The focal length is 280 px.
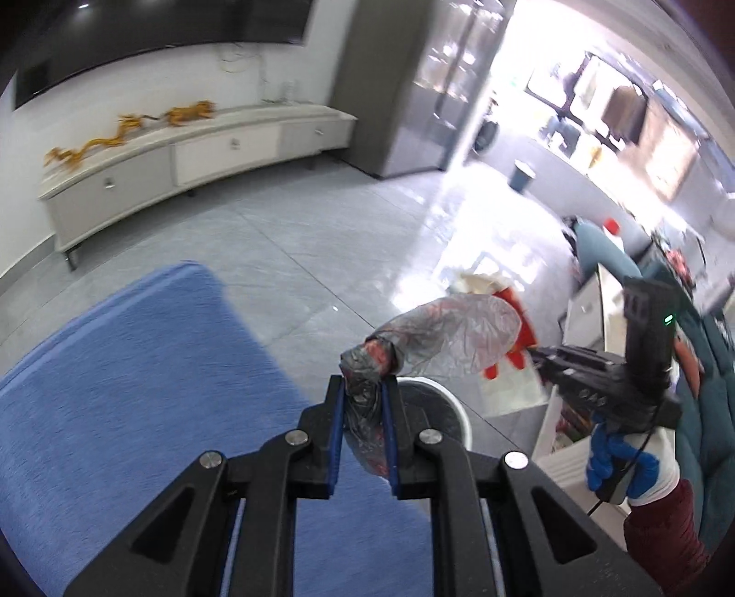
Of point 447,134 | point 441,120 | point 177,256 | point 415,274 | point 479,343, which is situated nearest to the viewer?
point 479,343

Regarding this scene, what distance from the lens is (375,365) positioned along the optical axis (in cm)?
11.5

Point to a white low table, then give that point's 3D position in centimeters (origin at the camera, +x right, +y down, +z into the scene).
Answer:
[584, 331], at (84.4, 8.3, 83.1)

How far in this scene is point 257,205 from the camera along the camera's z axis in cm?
125.7

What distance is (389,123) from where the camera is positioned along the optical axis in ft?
4.71

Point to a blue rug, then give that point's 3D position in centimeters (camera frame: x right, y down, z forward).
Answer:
[138, 395], at (-24.7, 9.4, 22.7)

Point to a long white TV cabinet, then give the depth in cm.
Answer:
(192,156), 95.0 cm

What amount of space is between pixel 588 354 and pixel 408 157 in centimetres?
190.4

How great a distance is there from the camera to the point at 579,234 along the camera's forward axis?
5.435 feet

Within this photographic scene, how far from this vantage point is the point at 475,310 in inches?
4.90

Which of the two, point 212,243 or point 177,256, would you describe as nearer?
point 177,256

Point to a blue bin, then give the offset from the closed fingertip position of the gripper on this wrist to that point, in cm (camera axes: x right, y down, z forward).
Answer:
[520,176], offset (178.5, -154.9, 244.8)

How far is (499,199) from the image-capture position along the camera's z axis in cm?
231.3

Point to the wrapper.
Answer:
(514,331)

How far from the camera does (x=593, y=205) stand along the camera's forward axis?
2.46 m

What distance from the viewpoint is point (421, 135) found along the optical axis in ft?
5.45

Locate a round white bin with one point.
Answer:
(441, 408)

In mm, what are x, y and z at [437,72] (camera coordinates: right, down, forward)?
(453, -1453, 1230)

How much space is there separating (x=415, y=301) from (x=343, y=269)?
0.31m

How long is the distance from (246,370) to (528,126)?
3.91 metres

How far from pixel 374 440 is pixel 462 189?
8.043 feet

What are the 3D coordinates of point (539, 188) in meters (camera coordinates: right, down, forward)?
(2.220, -1.536, 2.818)

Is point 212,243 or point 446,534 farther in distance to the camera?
point 212,243
